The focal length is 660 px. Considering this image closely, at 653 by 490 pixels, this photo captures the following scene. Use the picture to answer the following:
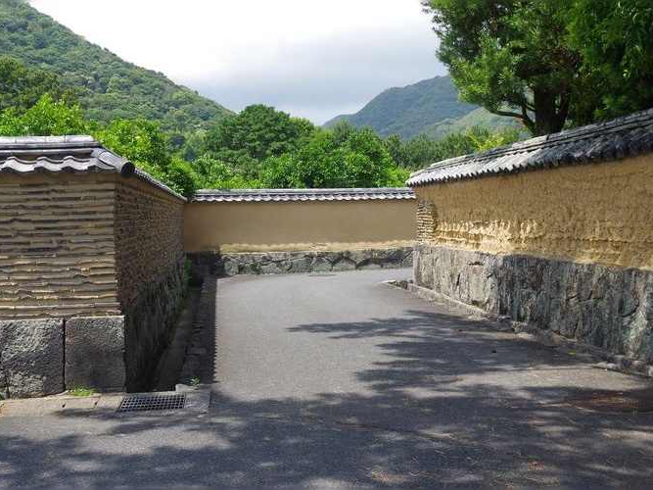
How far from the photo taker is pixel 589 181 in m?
7.98

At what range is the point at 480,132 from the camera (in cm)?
4125

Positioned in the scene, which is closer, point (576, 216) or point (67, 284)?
point (67, 284)

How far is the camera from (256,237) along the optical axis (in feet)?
67.5

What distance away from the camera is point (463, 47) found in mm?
13968

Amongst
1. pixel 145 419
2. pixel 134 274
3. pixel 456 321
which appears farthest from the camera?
pixel 456 321

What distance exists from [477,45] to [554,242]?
6.47 meters

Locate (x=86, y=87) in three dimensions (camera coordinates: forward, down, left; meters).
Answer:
(73.65, -17.51, 26.74)

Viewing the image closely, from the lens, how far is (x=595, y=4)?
25.5 feet

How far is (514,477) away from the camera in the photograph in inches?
157

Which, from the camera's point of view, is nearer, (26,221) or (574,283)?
(26,221)

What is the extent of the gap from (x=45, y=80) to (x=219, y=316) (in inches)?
1752

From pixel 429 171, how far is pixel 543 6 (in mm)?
3746

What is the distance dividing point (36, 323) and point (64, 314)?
0.24 metres

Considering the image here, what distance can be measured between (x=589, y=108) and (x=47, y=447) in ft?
36.4

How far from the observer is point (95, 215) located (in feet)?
19.0

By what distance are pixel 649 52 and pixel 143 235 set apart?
6.25 m

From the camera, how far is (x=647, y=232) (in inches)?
274

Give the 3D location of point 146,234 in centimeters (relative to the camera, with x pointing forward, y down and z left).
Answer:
(854, -13, 232)

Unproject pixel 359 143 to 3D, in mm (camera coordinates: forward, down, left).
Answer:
(32154, -4899, -1606)

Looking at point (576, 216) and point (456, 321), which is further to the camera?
point (456, 321)

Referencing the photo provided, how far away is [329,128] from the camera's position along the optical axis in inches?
2700

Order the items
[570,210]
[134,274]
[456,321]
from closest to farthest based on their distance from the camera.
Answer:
[134,274] < [570,210] < [456,321]
